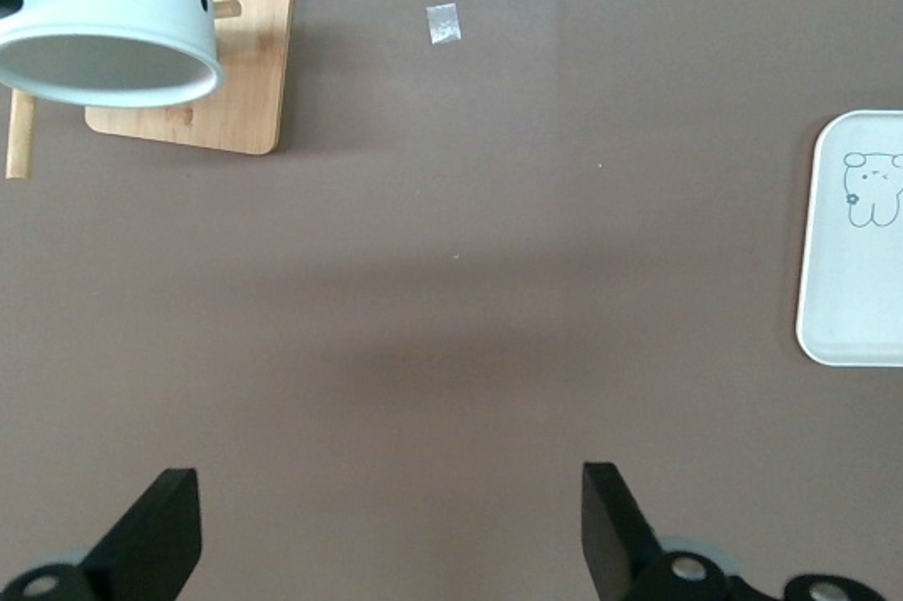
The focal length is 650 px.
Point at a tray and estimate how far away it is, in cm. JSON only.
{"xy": [883, 290], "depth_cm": 55.6}
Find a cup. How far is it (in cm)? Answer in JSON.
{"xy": [98, 0], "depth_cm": 24.9}
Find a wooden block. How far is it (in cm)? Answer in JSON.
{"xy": [235, 119], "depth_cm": 53.3}
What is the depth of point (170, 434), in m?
0.59
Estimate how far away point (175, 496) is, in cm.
13.7
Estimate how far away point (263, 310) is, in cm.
57.0
